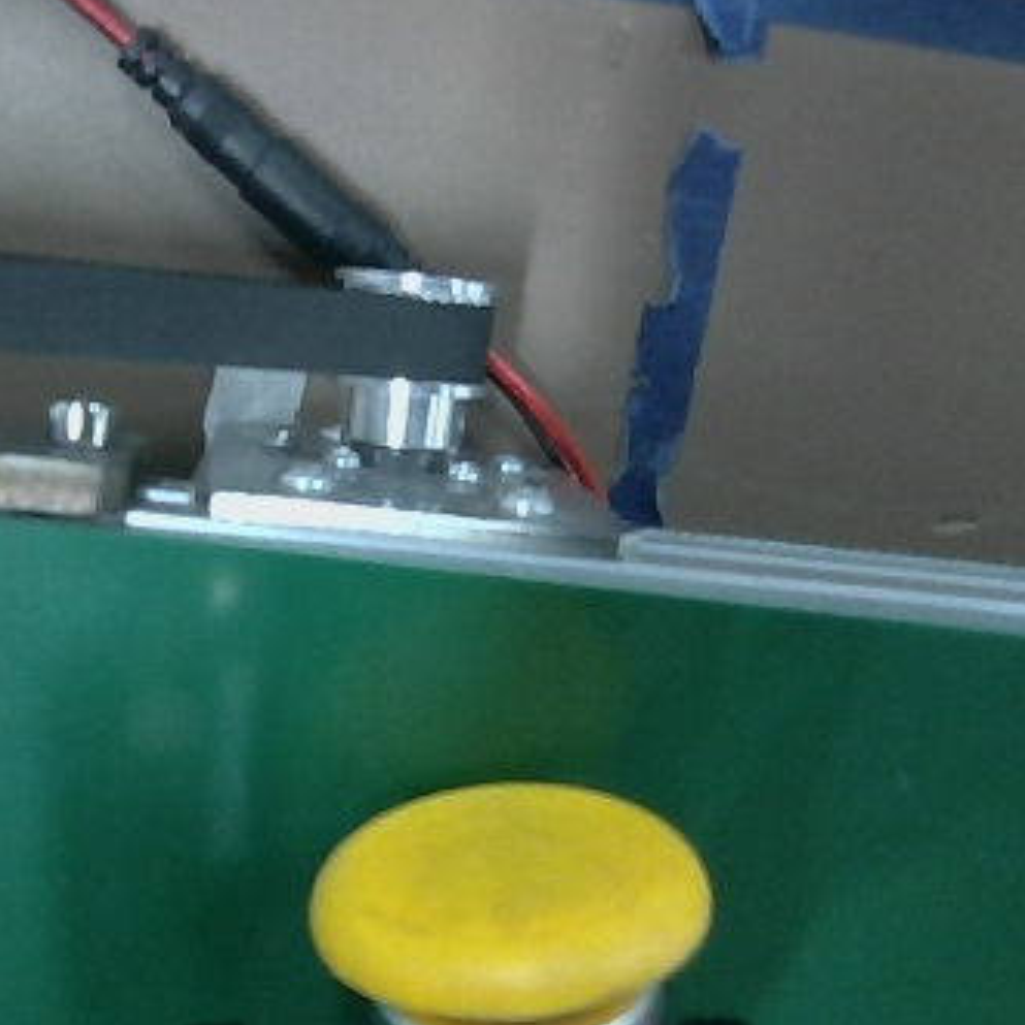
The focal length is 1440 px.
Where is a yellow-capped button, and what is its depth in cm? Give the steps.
Location: (512, 902)
Edge pixels: (311, 907), (710, 907)
Size in the image = 710 - 311 = 399 px
Real size ≈ 3.9 cm
Depth = focal length × real size / size in the image = 1440 × 3.9 / 399 = 14.1 cm
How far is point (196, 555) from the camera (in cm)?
14.9
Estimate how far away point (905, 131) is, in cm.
21.2
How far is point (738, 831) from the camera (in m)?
0.160
